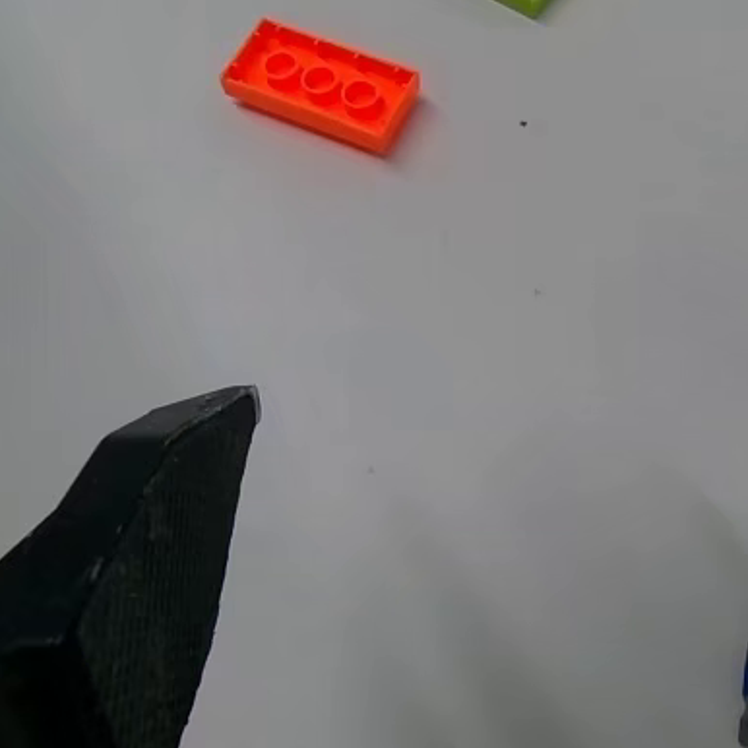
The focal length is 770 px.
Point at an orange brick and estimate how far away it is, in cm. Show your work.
Location: (351, 95)
Opposite edges: (238, 54), (405, 115)
Span in pixels = √((405 − 238)² + (115 − 54)²) = 178 px
Actual span ≈ 6.4 cm
Depth = focal length × actual span / span in pixels = 770 × 6.4 / 178 = 27.7 cm
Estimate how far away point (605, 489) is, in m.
0.214
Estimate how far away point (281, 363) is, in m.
0.231
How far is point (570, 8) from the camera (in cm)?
28.9
